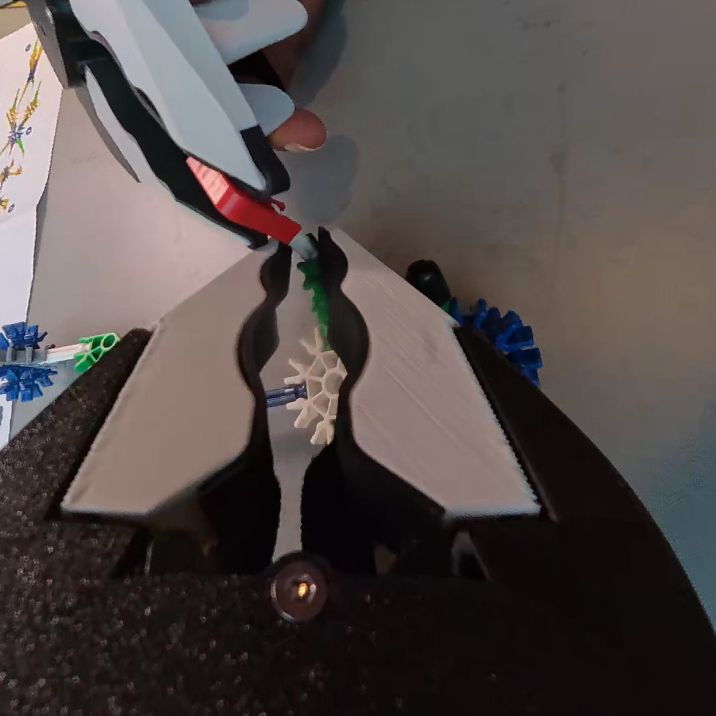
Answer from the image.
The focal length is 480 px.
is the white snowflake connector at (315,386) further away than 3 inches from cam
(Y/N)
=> Y
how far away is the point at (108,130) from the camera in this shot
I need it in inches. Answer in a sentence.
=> The point at (108,130) has a depth from the camera of 6.2 inches.
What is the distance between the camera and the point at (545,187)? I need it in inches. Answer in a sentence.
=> The point at (545,187) lies at roughly 6.1 inches from the camera.
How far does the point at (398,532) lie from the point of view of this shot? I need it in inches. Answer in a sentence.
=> The camera is separated from the point at (398,532) by 3.0 inches.
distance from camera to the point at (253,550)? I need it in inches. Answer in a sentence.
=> The range from the camera to the point at (253,550) is 6.8 inches.
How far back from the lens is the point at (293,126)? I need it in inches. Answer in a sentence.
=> The distance between the lens and the point at (293,126) is 6.0 inches.
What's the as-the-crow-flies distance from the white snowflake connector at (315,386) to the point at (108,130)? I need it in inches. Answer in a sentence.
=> The distance of the white snowflake connector at (315,386) from the point at (108,130) is about 4.8 inches.
